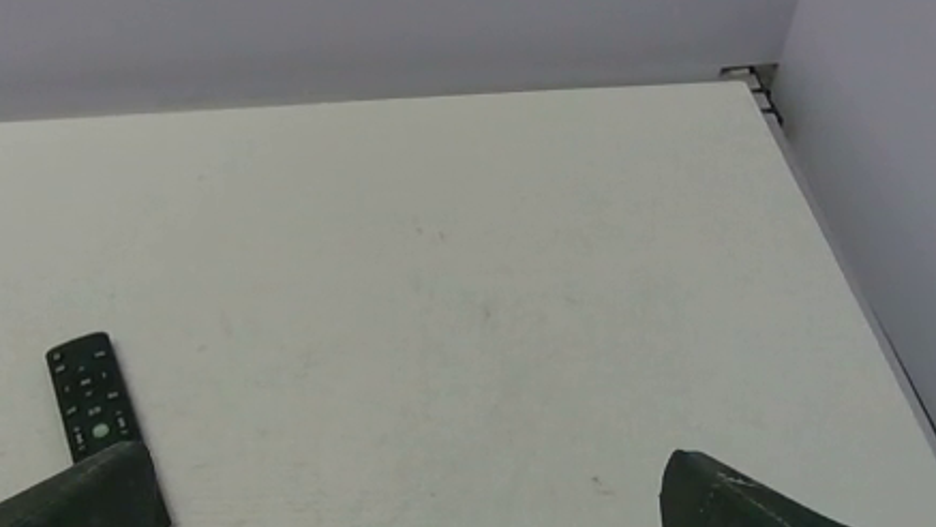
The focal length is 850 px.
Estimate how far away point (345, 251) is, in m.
0.58
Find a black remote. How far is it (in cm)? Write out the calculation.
Location: (88, 382)
Opposite edges: (59, 405), (124, 385)
Span in the image = √((124 − 59)² + (405 − 385)²) = 68 px
True span ≈ 3.9 cm
Depth = focal length × true span ÷ span in the image = 850 × 3.9 ÷ 68 = 48.8 cm
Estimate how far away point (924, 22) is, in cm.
50.8
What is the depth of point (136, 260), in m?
0.58
